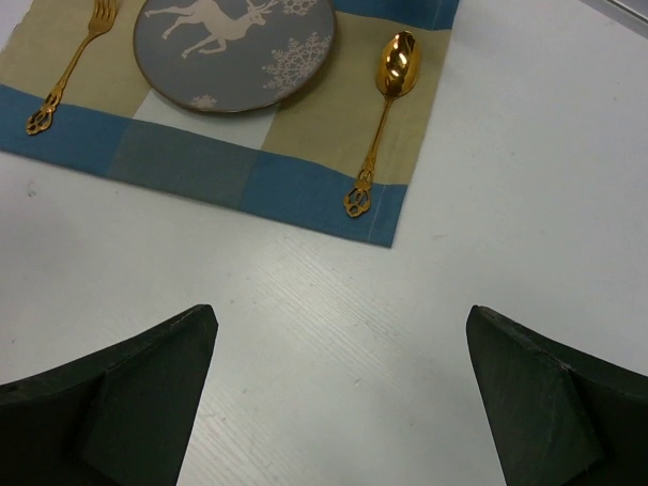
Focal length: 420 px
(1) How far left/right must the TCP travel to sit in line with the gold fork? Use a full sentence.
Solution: Relative to the jaws, the side-to-side position of the gold fork is 307 mm to the left.
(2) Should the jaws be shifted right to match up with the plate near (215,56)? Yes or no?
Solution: No
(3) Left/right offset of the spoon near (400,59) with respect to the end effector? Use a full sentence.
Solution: The arm's lateral step to align the jaws with the spoon is 59 mm to the right.
